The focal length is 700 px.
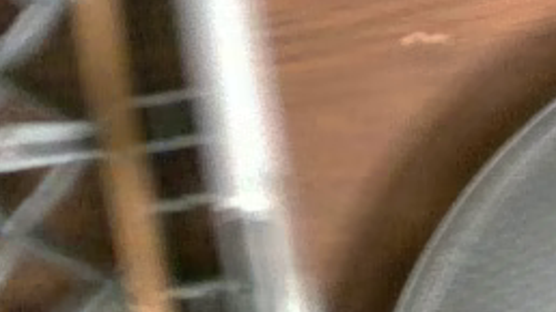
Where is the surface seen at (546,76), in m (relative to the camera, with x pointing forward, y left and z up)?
(0.261, -0.103, 0.031)

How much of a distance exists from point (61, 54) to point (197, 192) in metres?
0.068

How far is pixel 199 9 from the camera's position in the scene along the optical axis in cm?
15.8

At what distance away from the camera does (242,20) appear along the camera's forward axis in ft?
0.517

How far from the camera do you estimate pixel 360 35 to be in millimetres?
261

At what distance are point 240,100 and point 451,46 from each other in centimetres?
13.1

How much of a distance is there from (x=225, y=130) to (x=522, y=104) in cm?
14.9

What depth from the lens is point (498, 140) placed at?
10.30 inches

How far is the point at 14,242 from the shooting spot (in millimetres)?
250

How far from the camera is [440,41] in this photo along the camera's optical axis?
26.1 cm

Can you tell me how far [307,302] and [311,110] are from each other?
7.2 centimetres

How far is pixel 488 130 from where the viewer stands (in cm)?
26.2

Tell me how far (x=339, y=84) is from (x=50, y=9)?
0.348 feet

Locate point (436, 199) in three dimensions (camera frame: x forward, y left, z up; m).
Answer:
(0.262, -0.060, -0.016)

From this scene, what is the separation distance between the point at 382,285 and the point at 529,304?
5.6cm

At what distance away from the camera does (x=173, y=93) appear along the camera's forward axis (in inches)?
9.92

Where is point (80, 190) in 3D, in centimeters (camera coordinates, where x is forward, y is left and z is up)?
(25.2, 6.9, -1.2)

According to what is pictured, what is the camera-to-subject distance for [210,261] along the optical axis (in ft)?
0.843
